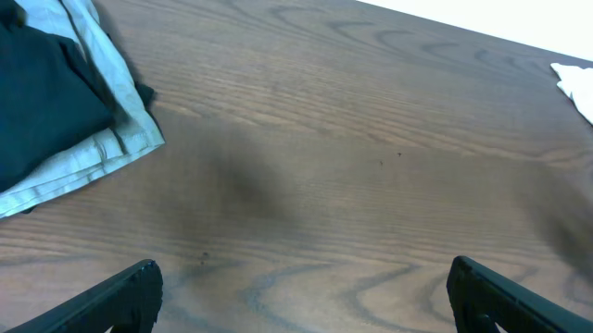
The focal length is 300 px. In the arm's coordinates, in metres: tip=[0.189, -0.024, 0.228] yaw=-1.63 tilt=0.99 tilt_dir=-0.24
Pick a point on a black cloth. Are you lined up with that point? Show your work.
Black cloth: at (42, 97)
Going straight down, the gripper lands at: (232, 314)
Error right in the image ≈ -0.178 m
Error up in the image ≈ 0.147 m
Image right, in the arm's axes = (cos(yaw), sin(yaw)) = (cos(-1.63), sin(-1.63)) = (-0.059, -0.998)
Image up, in the arm's axes = (-sin(yaw), cos(yaw)) = (0.998, -0.059)
Move = error right * image right + error up * image up = -0.178 * (-0.059, -0.998) + 0.147 * (0.998, -0.059) = (0.157, 0.169) m
Target = tip + move = (0.189, -0.024) + (0.157, 0.169) = (0.346, 0.145) m
Distance to move = sqrt(0.157^2 + 0.169^2) = 0.231 m
Lined up (within 0.02 m)? 0.231 >= 0.02, so no
